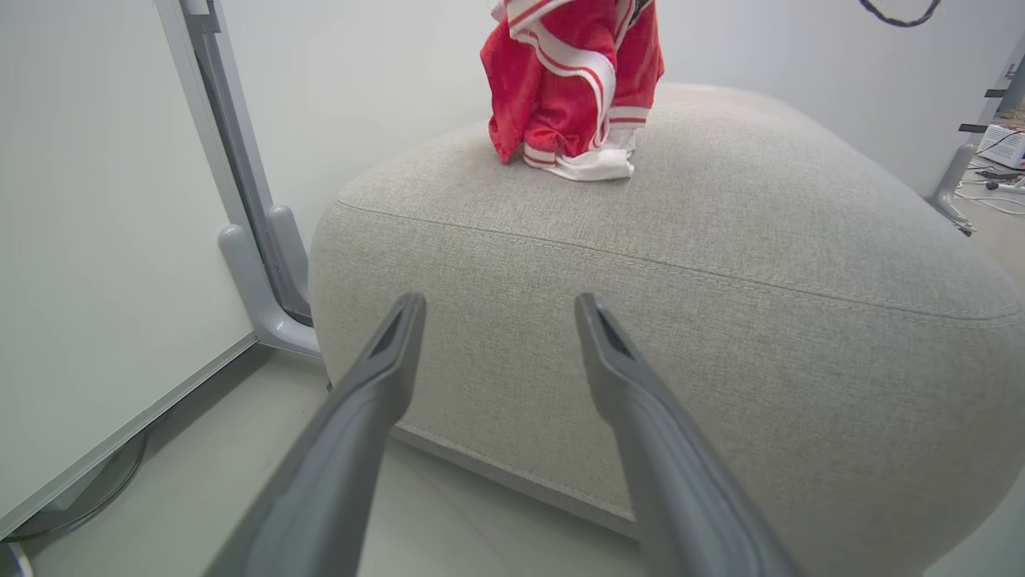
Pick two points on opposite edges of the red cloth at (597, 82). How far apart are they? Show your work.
True size ≈ 13.4 cm
Opposite edges: (489, 82), (656, 82)
Apparent size = 656 − 489 = 167 px
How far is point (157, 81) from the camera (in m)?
0.405
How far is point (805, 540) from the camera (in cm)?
25.2
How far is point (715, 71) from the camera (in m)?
0.963
